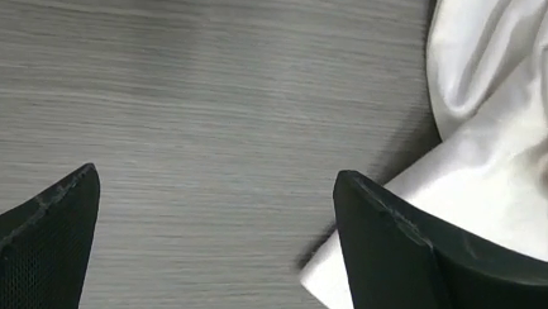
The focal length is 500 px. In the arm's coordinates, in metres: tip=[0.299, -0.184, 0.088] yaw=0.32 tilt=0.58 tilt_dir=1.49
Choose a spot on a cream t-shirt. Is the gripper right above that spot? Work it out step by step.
Cream t-shirt: pixel (534, 42)
Going straight down, the gripper lands at: (179, 105)
Offset right in the image ≈ 0.180 m
Offset up in the image ≈ 0.022 m
Image right, in the arm's axes = (cos(yaw), sin(yaw)) = (cos(0.32), sin(0.32)) = (0.949, 0.315)
Image up, in the arm's axes = (-sin(yaw), cos(yaw)) = (-0.315, 0.949)
Move = offset right × image right + offset up × image up = 0.180 × (0.949, 0.315) + 0.022 × (-0.315, 0.949) = (0.164, 0.078) m
Target = tip + move = (0.299, -0.184) + (0.164, 0.078) = (0.463, -0.106) m
Distance to move = √(0.164² + 0.078²) = 0.182 m
Lined up (within 0.02 m)? 0.182 ≥ 0.02, so no
